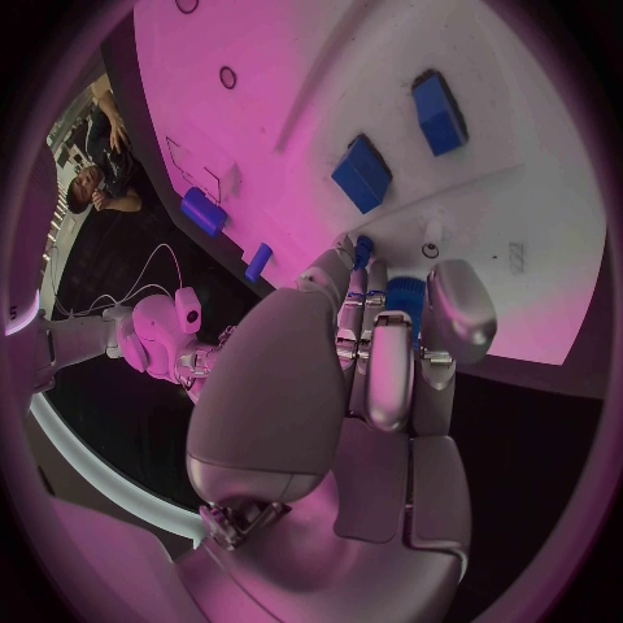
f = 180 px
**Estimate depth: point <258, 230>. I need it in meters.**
approx. 0.19 meters

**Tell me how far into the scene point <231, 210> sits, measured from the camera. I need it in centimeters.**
approx. 19 centimeters

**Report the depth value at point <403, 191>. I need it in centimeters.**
approx. 7 centimeters

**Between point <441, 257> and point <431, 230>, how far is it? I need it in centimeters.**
approx. 2 centimeters

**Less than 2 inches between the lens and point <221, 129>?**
no

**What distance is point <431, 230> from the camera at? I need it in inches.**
approx. 3 inches

